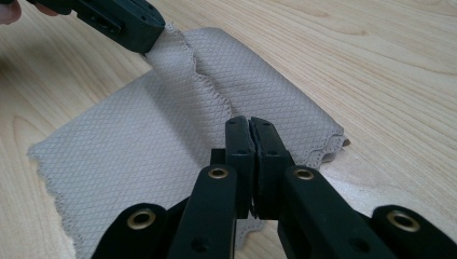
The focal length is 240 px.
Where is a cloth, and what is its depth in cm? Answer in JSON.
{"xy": [124, 159], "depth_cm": 14.1}
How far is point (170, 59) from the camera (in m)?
0.13
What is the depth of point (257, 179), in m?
0.08
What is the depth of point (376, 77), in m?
0.16
